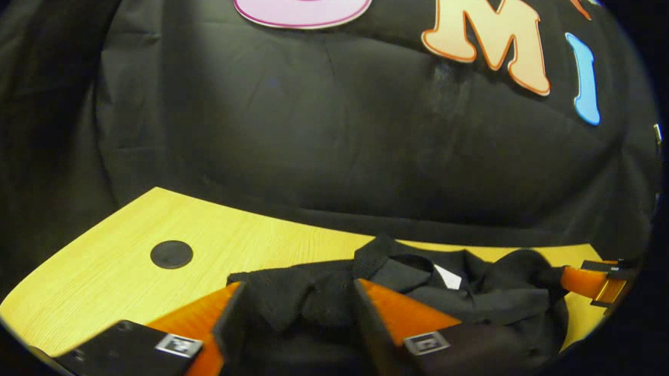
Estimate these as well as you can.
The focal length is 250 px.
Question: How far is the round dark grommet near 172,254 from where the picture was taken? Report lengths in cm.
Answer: Close to 20.5 centimetres.

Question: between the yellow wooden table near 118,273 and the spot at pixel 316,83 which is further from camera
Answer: the spot at pixel 316,83

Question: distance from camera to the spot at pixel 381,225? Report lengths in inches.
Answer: Around 17.3 inches.

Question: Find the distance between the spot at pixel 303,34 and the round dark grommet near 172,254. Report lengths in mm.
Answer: Looks like 404 millimetres.

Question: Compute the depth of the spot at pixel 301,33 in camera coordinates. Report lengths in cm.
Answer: Roughly 31.5 centimetres.

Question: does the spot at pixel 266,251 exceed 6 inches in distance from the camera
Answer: Yep

